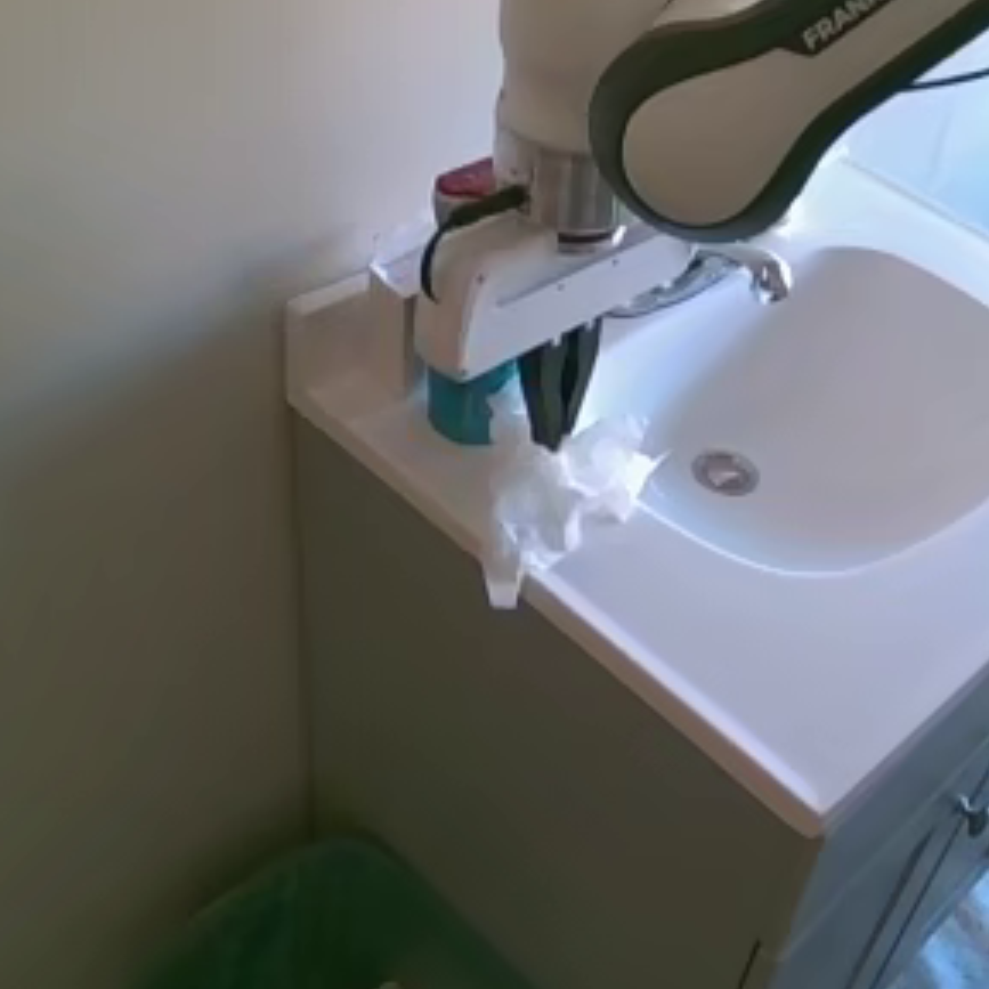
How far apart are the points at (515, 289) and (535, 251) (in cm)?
2.4
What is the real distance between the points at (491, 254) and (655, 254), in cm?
13.8
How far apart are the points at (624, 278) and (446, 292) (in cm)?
13.3
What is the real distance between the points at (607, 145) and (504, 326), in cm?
16.7
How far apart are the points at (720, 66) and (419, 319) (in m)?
0.241
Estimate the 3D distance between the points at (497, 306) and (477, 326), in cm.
1.6
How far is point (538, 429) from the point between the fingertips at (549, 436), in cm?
1.5
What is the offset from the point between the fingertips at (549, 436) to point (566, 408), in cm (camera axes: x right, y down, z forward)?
1.2, -1.6, -2.2
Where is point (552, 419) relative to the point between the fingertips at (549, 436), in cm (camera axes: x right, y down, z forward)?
0.4, -0.9, -2.9
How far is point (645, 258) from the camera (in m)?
0.806
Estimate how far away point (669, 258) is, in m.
0.824
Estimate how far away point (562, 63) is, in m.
0.660
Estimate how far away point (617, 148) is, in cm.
59.2
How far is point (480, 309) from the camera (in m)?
0.721
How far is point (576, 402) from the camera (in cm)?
84.5
